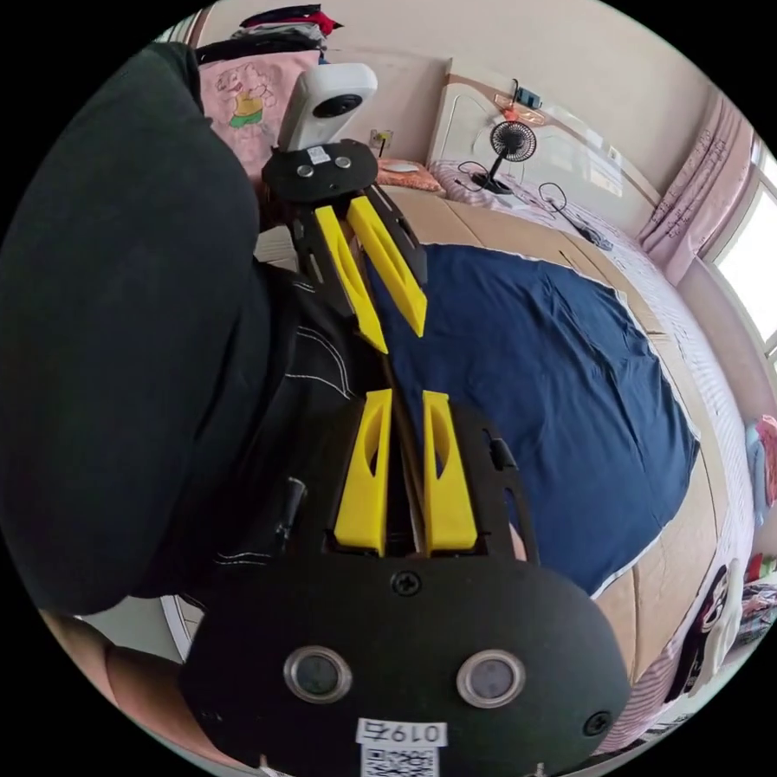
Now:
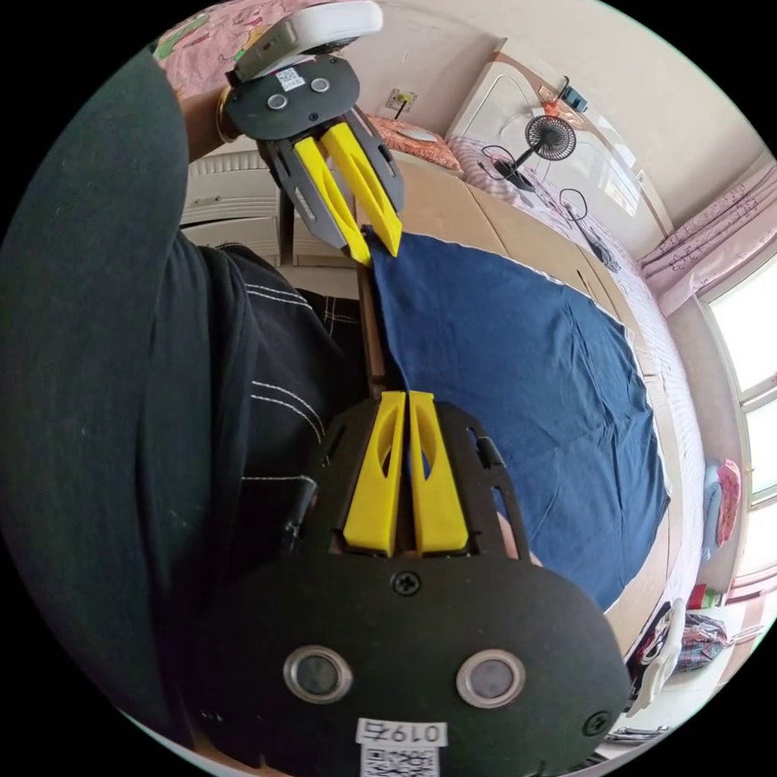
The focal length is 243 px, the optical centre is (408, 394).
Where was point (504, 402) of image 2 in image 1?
[483, 342]
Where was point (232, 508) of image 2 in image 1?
[276, 387]
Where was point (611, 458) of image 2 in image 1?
[610, 391]
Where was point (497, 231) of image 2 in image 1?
[472, 229]
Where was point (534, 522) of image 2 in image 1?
[529, 435]
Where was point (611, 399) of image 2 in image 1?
[603, 345]
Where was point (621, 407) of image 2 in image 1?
[616, 352]
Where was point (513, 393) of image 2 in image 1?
[491, 336]
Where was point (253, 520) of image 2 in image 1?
[289, 400]
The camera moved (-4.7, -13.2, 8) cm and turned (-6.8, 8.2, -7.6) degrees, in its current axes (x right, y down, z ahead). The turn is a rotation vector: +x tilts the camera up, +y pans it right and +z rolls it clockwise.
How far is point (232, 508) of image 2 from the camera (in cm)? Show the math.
Same point in image 1: (276, 387)
Lens distortion: too large to triangulate
Depth by eye: about 13.0 cm
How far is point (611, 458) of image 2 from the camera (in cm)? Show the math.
Same point in image 1: (610, 391)
Lens distortion: too large to triangulate
Depth by eye: about 37.5 cm
